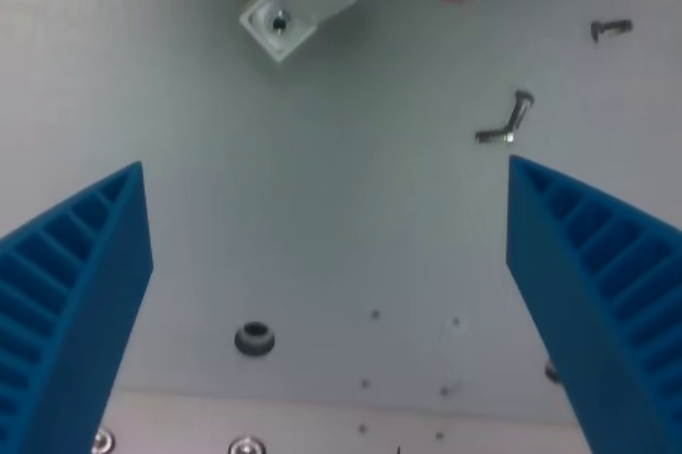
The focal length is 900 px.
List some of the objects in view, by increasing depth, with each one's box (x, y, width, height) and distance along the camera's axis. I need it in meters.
1. small metal screw: [270, 10, 21, 26], 0.332 m
2. small metal screw: [591, 19, 42, 24], 0.354 m
3. small metal screw: [475, 128, 38, 15], 0.372 m

